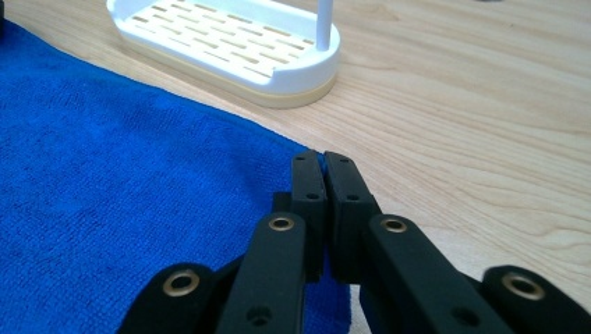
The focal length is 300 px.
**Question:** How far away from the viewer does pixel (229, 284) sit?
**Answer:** 6.5 centimetres

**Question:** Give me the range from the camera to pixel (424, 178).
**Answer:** 14.6 centimetres

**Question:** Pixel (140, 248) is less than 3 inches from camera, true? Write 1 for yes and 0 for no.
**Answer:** 0

